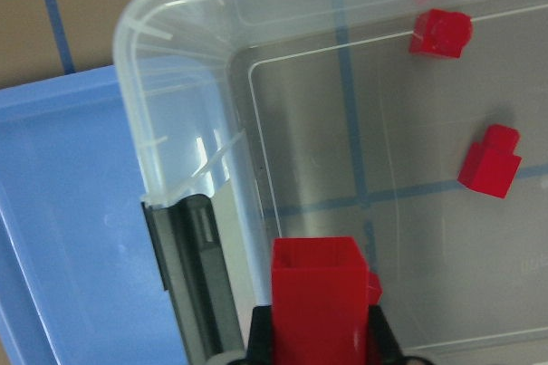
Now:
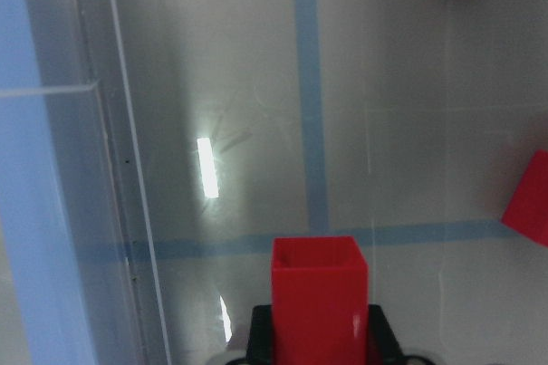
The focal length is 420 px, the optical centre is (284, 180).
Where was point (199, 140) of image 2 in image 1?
[297, 153]
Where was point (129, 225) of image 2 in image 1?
[263, 200]
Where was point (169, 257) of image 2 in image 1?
[285, 215]
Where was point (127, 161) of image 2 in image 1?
[261, 167]
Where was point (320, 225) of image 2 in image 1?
[362, 192]
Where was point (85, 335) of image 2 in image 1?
[254, 254]
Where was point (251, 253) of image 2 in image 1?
[327, 209]
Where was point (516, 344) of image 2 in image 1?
[474, 246]
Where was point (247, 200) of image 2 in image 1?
[324, 182]
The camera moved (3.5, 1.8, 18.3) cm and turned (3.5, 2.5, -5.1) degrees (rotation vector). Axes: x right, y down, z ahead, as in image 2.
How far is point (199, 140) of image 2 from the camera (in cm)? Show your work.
Match in image 1: (297, 153)
Lens distortion: small
Corrected for the turn = (297, 153) rotated by (-3.5, -2.5, 5.1) degrees = (280, 179)
Parallax in x = 280 - 199 = 81 px
Pixels from centre = 280 - 284 = -4 px
Depth = (focal length · move right - pixels from centre · move ahead) / parallax = (420 · 3.5 - (-4) · 18.3) / 81 = (1470 - (-73.2)) / 81 = 1543.2 / 81 = 19.1 cm
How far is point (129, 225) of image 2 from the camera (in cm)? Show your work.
Match in image 1: (263, 200)
Lens distortion: small
Corrected for the turn = (263, 200) rotated by (-3.5, -2.5, 5.1) degrees = (242, 223)
Parallax in x = 242 - 129 = 113 px
Pixels from centre = 242 - 284 = -42 px
Depth = (focal length · move right - pixels from centre · move ahead) / parallax = (420 · 3.5 - (-42) · 18.3) / 113 = (1470 - (-768.6)) / 113 = 2238.6 / 113 = 19.8 cm
